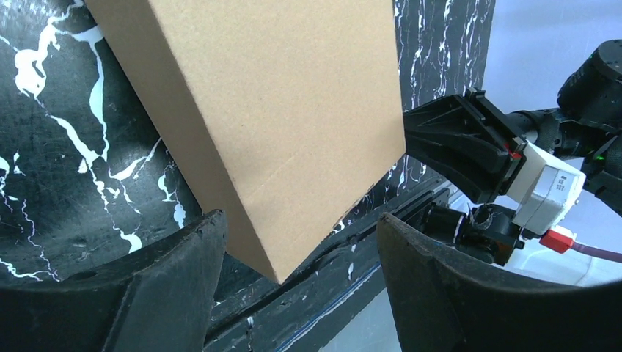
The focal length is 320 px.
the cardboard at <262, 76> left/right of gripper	Left.
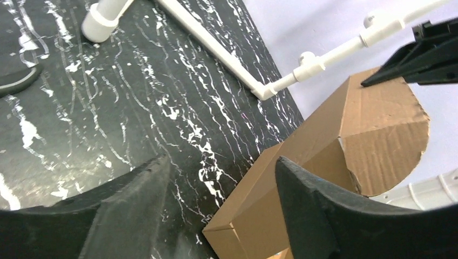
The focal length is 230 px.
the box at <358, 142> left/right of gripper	Right.
